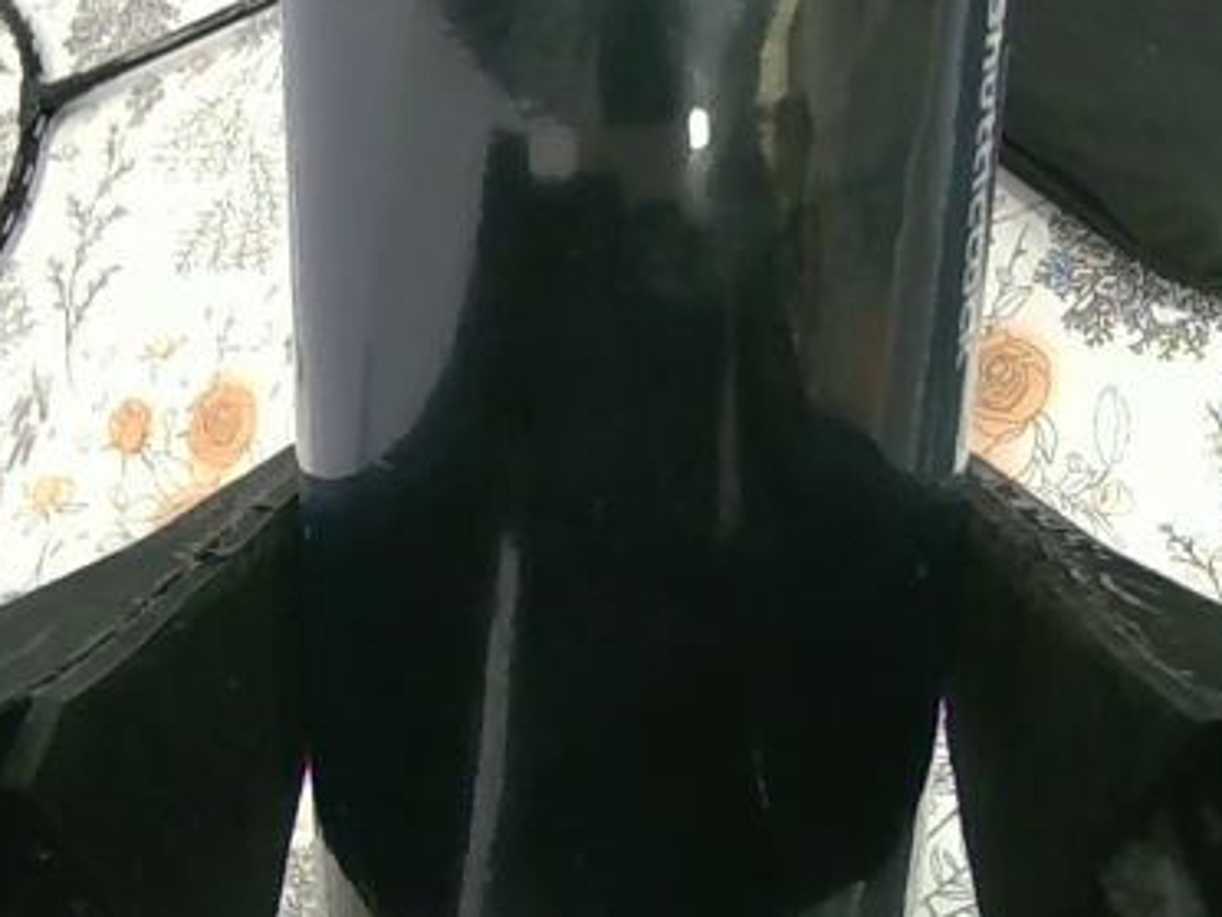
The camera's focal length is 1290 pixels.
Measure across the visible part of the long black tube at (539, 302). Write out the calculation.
Real size ≈ 5.8 cm
Edge pixels: (300, 302), (973, 302)
Size in pixels = 973 - 300 = 673 px
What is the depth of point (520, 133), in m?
0.094
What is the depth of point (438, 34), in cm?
9.5
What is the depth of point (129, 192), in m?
0.479
